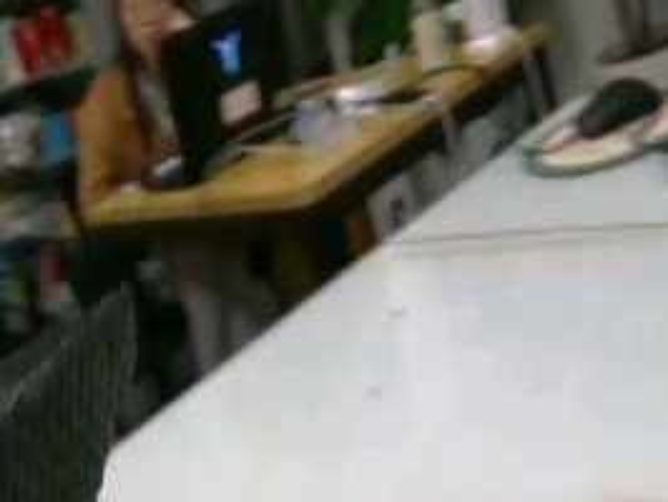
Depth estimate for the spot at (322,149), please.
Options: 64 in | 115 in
64 in
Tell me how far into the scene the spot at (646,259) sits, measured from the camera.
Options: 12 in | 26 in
26 in
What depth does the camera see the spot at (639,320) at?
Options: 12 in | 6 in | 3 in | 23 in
23 in
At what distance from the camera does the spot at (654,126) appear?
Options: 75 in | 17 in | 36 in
36 in
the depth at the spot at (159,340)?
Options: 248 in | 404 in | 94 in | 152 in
94 in
